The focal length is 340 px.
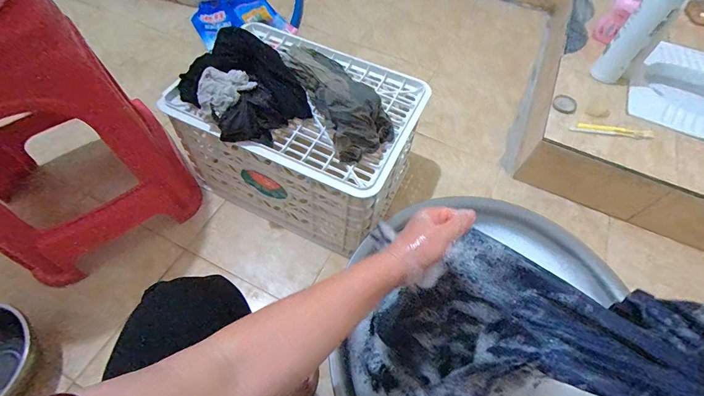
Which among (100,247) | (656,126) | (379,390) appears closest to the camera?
(379,390)

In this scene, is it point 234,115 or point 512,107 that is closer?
point 234,115

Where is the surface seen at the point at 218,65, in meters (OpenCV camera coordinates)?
(-0.238, -0.236, 0.611)

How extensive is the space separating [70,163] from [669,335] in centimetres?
131.1

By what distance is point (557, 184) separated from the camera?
90.0cm

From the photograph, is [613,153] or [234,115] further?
[613,153]

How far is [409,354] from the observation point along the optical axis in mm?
594

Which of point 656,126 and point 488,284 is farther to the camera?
point 656,126

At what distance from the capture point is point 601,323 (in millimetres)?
321

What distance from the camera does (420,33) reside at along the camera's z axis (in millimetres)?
1335

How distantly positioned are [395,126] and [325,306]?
0.439 m

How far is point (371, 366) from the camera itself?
0.599 meters

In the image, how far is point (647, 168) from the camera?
0.807 meters

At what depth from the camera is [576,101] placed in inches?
34.78

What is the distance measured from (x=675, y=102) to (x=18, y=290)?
173.3cm

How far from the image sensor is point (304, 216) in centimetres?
78.1

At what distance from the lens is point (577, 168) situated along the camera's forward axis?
84.4 centimetres

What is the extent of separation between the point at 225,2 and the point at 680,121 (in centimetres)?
149.3

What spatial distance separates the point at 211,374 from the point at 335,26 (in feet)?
4.150

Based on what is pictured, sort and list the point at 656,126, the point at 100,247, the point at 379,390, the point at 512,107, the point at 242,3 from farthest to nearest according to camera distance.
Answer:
1. the point at 242,3
2. the point at 512,107
3. the point at 656,126
4. the point at 100,247
5. the point at 379,390

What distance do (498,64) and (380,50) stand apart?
0.443 meters

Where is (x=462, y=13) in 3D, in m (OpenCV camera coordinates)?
(0.476, -0.798, 1.480)

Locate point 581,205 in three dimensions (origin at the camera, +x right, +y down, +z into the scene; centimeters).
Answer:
(59.8, 2.0, 89.3)
